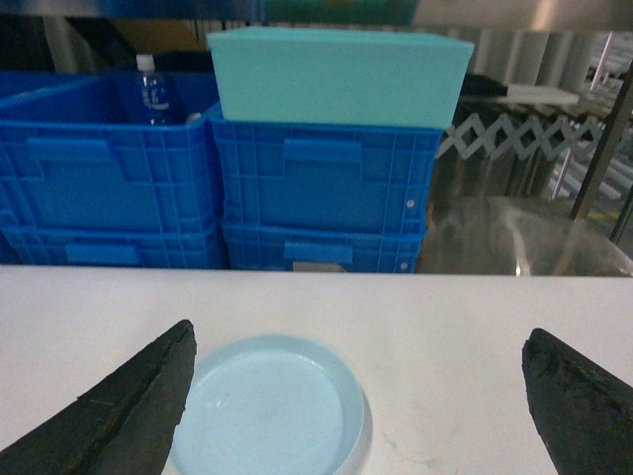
Euclidean distance, fingertips → the blue tray seen at column 268, row 406? No need to be exact. Answer: 32 centimetres
